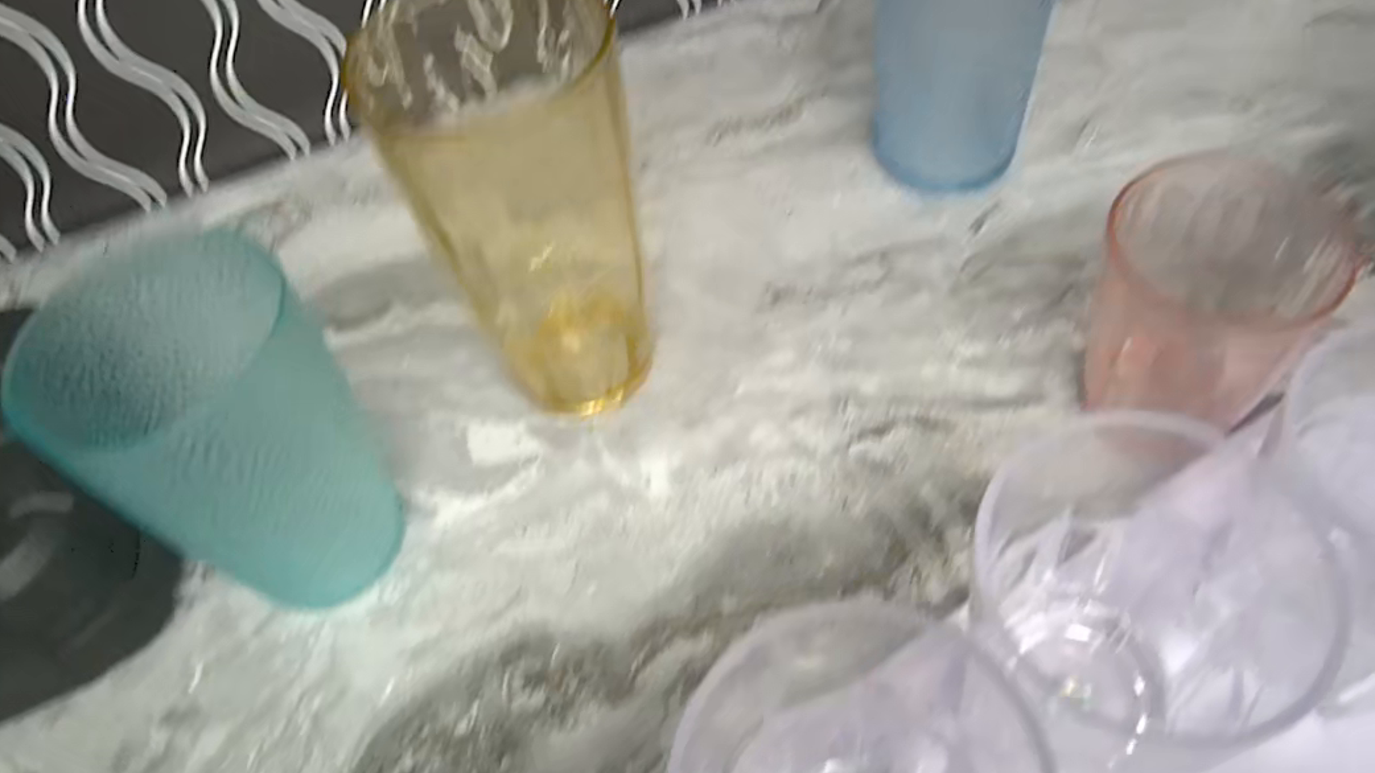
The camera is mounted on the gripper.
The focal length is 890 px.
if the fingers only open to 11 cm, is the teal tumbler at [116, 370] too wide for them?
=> No
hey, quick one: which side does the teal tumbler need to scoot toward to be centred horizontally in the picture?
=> Right
